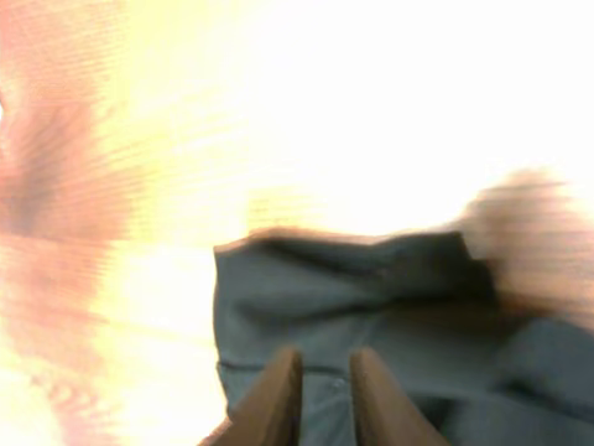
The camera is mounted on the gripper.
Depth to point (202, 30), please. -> 0.285 meters
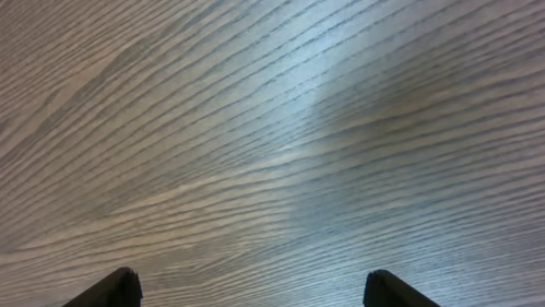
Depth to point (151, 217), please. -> 0.314 meters
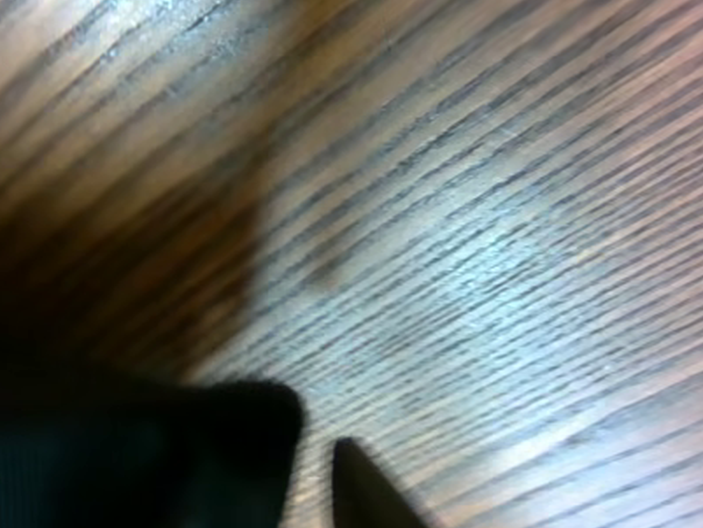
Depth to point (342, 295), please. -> 0.114 meters
